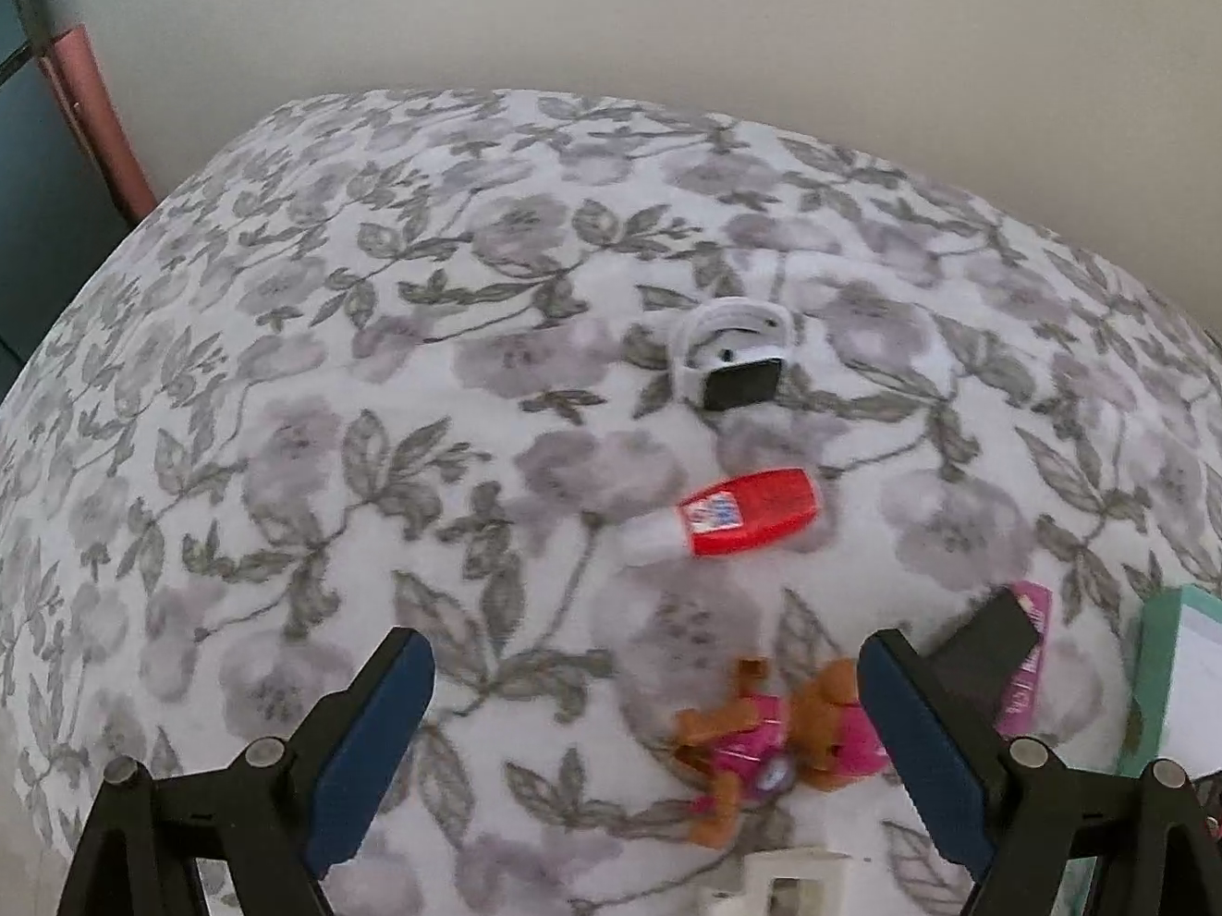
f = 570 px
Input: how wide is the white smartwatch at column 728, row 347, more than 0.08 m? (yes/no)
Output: No.
